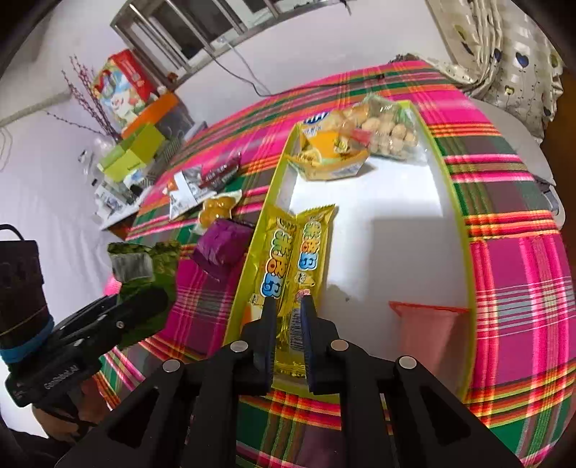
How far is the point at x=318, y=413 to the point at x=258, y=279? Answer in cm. roughly 10.7 cm
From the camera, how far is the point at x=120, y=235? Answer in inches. About 41.4 in from the camera.
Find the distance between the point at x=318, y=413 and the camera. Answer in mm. It's roughly 116 mm from the lens.
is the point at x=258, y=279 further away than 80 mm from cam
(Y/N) Y
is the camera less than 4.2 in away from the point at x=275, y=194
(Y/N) N
